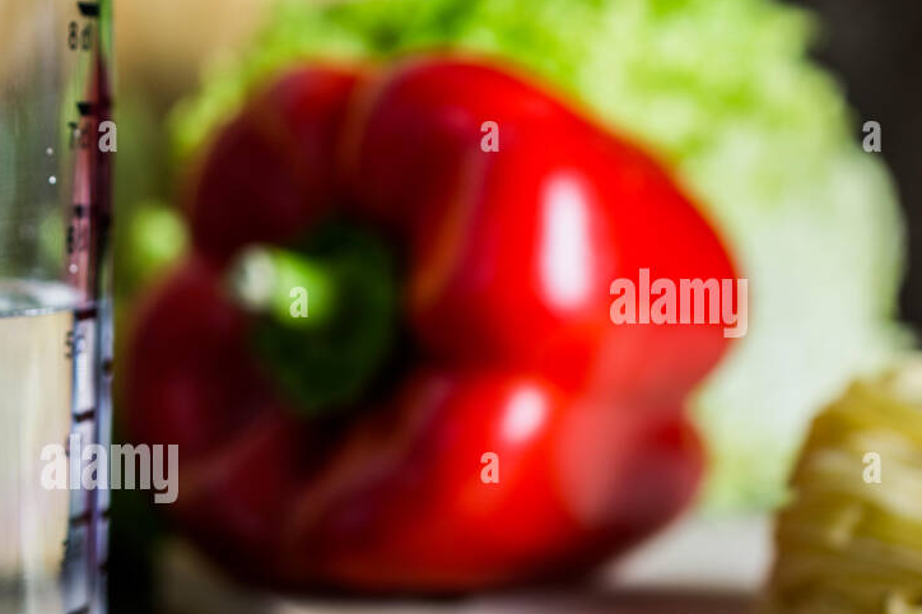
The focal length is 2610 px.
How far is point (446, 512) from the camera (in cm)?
39.4
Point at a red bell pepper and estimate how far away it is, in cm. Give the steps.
Location: (428, 333)
Opposite edges: (130, 372), (736, 293)
Span in pixels = √((736 - 130)² + (372 - 293)²) = 611 px
Physical span ≈ 9.5 cm
Distance from the camera = focal length · physical span / span in pixels = 2610 · 9.5 / 611 = 40.6 cm
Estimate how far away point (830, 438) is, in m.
0.37
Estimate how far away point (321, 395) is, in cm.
41.8
